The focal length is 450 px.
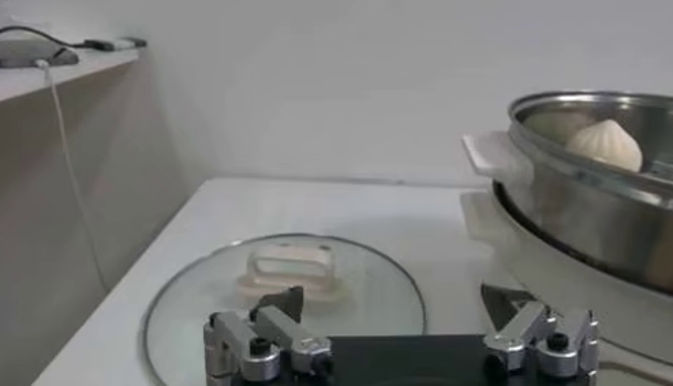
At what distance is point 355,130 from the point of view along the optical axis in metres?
0.748

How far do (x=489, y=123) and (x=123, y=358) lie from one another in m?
0.596

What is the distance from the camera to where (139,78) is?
2.458 feet

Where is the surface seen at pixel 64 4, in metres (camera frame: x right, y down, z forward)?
(-0.416, -0.289, 0.716)

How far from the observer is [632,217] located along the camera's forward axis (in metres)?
0.262

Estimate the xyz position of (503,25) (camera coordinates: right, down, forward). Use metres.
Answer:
(0.250, -0.252, 0.657)

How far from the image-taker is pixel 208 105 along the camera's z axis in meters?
0.757

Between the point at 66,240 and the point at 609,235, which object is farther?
the point at 66,240

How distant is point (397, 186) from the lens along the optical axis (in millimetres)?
763

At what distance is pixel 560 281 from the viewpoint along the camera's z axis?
0.319 metres

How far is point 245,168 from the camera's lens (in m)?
0.795

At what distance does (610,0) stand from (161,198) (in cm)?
80.0

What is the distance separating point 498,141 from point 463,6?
1.201 ft

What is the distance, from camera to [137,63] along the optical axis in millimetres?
740

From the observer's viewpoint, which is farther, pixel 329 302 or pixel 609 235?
pixel 329 302

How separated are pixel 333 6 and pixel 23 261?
2.532 ft

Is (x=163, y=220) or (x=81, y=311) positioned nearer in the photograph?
(x=163, y=220)
